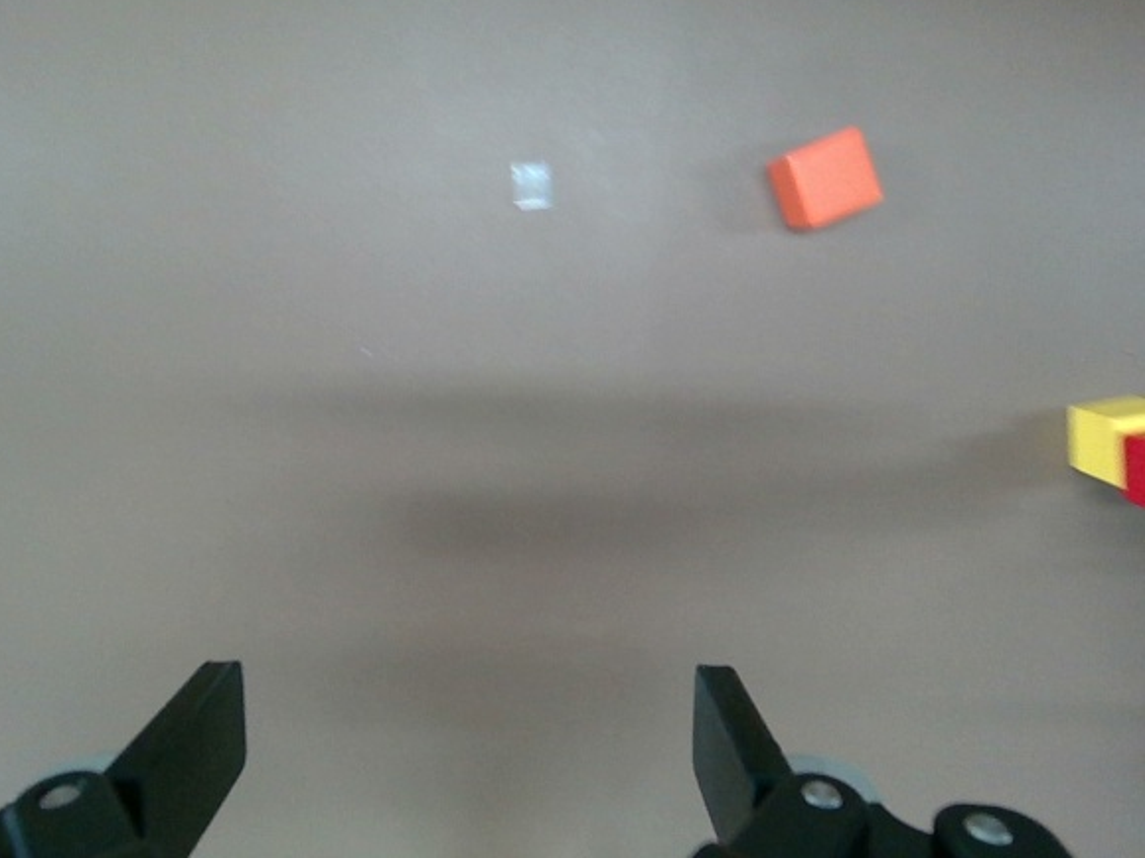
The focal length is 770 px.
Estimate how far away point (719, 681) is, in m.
0.139
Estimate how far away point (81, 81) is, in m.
0.530
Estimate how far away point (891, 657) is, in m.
0.606
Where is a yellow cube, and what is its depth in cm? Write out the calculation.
Pixel: (1098, 425)
Edge pixels: (1106, 401), (1106, 480)
Apparent size = 480 − 401 = 79 px
Physical size ≈ 5.7 cm
Depth = focal length × physical size / apparent size = 770 × 5.7 / 79 = 55.6 cm
